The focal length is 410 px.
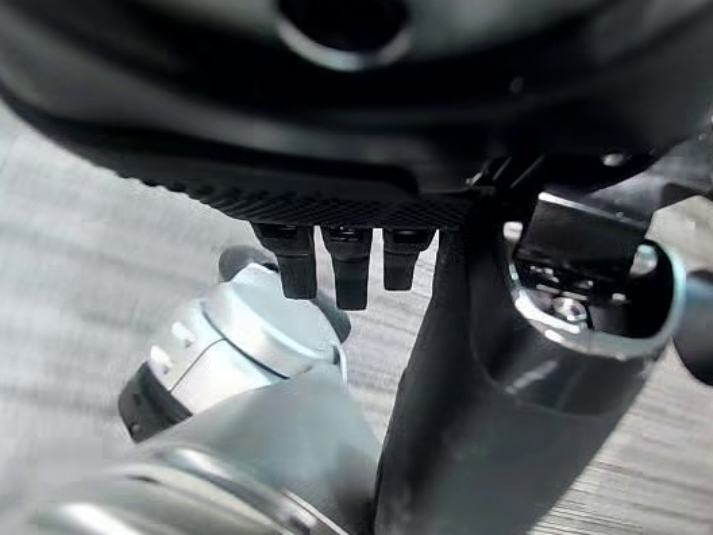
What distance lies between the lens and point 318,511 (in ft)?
0.353

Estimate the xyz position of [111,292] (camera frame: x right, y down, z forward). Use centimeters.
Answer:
(-29.8, 3.3, 54.1)

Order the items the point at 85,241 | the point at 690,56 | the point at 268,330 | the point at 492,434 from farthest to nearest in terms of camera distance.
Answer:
the point at 85,241, the point at 268,330, the point at 492,434, the point at 690,56

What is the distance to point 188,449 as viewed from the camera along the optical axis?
0.116m

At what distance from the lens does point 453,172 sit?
6.2 centimetres

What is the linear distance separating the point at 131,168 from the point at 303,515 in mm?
90

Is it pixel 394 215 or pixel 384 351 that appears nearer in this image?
pixel 394 215

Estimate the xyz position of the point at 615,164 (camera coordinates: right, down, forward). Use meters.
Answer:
(0.038, -0.015, 0.058)

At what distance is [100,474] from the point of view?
10.6 centimetres

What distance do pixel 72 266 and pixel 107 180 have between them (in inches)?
4.48

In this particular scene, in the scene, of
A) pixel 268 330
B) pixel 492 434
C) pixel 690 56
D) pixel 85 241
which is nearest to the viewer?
pixel 690 56

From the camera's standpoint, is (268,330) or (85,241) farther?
(85,241)

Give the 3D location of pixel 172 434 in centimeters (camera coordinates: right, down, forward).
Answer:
(-5.7, 5.2, 13.1)

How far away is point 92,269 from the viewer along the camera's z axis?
1.775 feet

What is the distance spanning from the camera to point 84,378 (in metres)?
0.522

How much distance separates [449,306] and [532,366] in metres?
0.018

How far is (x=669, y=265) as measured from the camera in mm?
60

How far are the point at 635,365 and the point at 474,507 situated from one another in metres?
0.042

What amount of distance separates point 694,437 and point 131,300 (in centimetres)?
98.5

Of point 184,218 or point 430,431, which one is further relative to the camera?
point 184,218

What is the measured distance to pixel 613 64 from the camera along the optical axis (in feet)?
0.146

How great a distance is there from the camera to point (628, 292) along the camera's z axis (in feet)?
0.202
